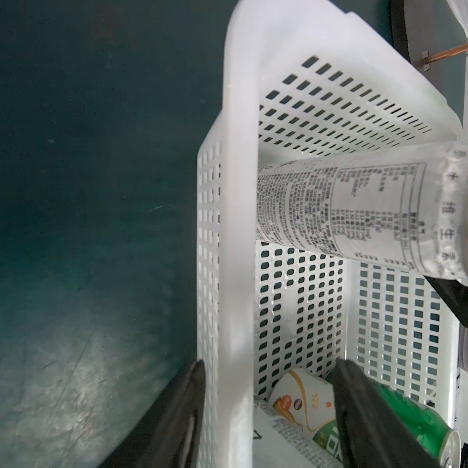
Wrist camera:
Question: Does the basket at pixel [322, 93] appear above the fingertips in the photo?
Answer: Yep.

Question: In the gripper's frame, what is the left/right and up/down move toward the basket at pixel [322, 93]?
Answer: Right: 0.028 meters and up: 0.085 meters.

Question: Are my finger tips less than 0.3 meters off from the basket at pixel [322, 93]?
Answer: Yep.

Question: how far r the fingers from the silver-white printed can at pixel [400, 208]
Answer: About 0.078 meters.

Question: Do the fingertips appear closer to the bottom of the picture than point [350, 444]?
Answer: Nope.

